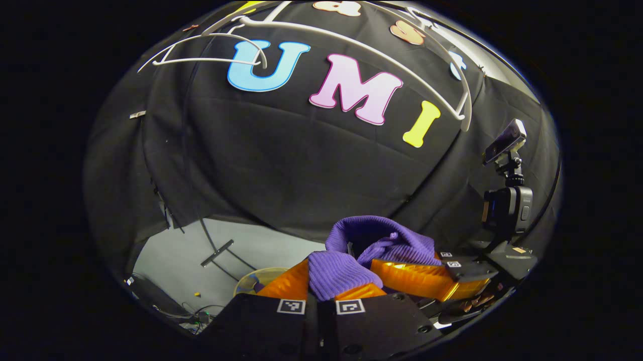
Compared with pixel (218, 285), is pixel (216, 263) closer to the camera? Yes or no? No.
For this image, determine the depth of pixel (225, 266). Around 626 millimetres.
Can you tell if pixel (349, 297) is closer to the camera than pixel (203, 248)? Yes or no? Yes.
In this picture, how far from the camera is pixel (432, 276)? Around 66 millimetres.
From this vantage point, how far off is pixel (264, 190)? Around 712 millimetres.
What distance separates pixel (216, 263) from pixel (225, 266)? Around 56 millimetres.
